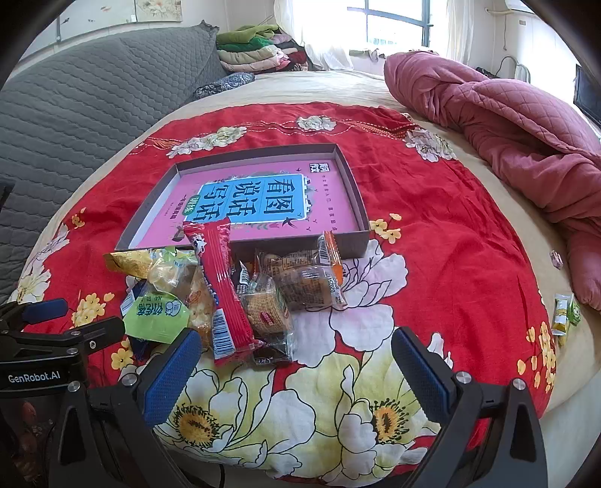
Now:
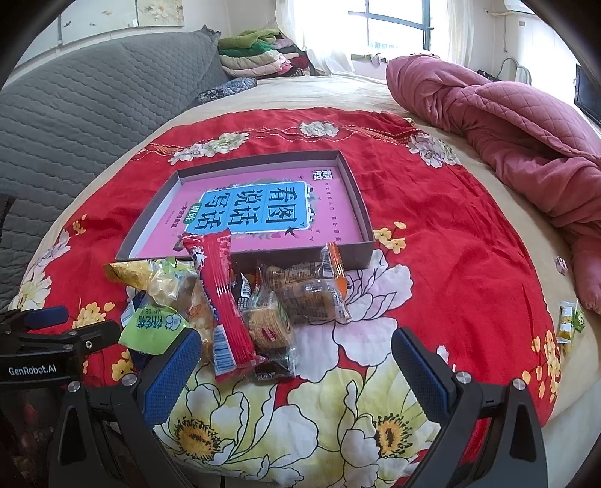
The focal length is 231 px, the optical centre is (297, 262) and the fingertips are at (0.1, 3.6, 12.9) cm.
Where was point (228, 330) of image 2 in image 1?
[228, 314]
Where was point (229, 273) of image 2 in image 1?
[228, 260]
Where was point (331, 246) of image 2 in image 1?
[328, 235]
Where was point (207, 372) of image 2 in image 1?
[207, 358]
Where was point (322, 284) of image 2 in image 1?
[319, 271]
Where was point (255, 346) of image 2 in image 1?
[254, 331]
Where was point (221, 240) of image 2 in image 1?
[221, 228]
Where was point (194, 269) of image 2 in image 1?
[194, 257]
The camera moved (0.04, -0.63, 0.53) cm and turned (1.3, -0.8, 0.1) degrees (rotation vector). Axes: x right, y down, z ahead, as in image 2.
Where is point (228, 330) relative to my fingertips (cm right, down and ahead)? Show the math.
In image 1: (228, 314)
Lens distortion: too large to triangulate
Depth by eye ≈ 13.5 cm
Right of the camera ≈ -4.3 cm
Down from the camera ≈ 4.2 cm
From the fingertips = (right, down, depth) - fingertips = (-4.3, 4.2, 13.5) - (0.1, 3.6, 12.9) = (-4.4, 0.6, 0.6) cm
Between the fingers? maybe
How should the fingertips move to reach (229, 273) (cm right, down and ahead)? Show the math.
In image 1: (228, 260)
Lens distortion: small
Without the rotation = (228, 260) rotated by (-1.3, 0.8, -0.1) degrees = (231, 265)
Disparity in y = 265 - 273 = -8 px, too small to triangulate
Depth by eye ≈ 15.5 cm
Right of the camera ≈ -4.8 cm
Down from the camera ≈ 0.8 cm
From the fingertips = (right, down, depth) - fingertips = (-4.8, 0.8, 15.5) - (0.1, 3.6, 12.9) = (-4.9, -2.8, 2.6) cm
Between the fingers? no
